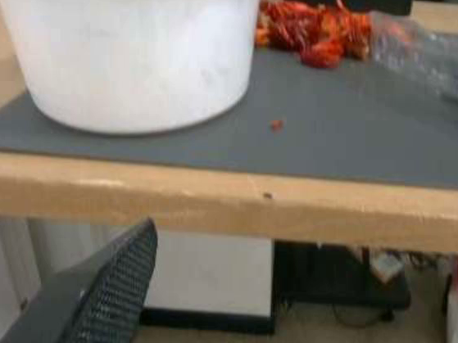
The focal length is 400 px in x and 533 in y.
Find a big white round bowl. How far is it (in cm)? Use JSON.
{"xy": [132, 24], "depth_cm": 25.6}
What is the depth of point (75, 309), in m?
0.078
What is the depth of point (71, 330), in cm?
7.4
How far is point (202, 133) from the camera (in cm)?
31.1
